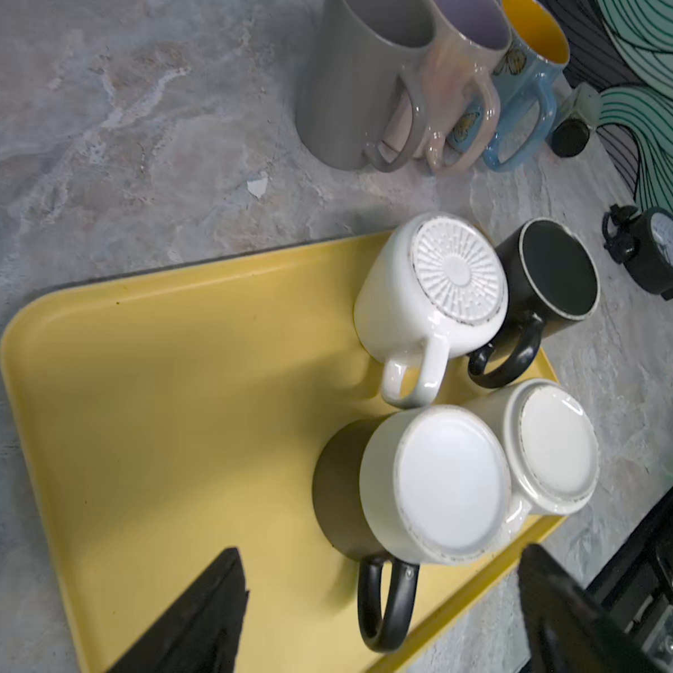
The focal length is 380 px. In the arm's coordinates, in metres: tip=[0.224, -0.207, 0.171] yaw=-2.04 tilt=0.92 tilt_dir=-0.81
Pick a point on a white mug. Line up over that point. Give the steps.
White mug: pixel (431, 307)
Going straight down, the gripper lands at: (270, 534)
Offset right in the picture: about 0.068 m
Offset up in the picture: about 0.116 m
Picture right, in the arm's axes = (cos(yaw), sin(yaw)) = (cos(-2.04), sin(-2.04)) = (-0.452, -0.892)
Picture up, in the arm's axes = (-sin(yaw), cos(yaw)) = (0.892, -0.452)
Move = offset right * picture right + offset up * picture up = 0.068 * (-0.452, -0.892) + 0.116 * (0.892, -0.452) = (0.073, -0.113) m
Goal = tip + move = (0.224, -0.207) + (0.073, -0.113) = (0.297, -0.320) m
Length of the move = sqrt(0.073^2 + (-0.113)^2) = 0.135 m
Lined up before the move (within 0.02 m)? 0.135 >= 0.02, so no
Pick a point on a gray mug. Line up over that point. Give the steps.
Gray mug: pixel (374, 36)
Going straight down, the gripper lands at: (270, 534)
Offset right in the picture: about 0.020 m
Offset up in the picture: about 0.278 m
Picture right, in the arm's axes = (cos(yaw), sin(yaw)) = (cos(-2.04), sin(-2.04)) = (-0.452, -0.892)
Picture up, in the arm's axes = (-sin(yaw), cos(yaw)) = (0.892, -0.452)
Move = offset right * picture right + offset up * picture up = 0.020 * (-0.452, -0.892) + 0.278 * (0.892, -0.452) = (0.239, -0.143) m
Goal = tip + move = (0.224, -0.207) + (0.239, -0.143) = (0.463, -0.350) m
Length of the move = sqrt(0.239^2 + (-0.143)^2) = 0.279 m
Lined up before the move (within 0.02 m)? 0.279 >= 0.02, so no
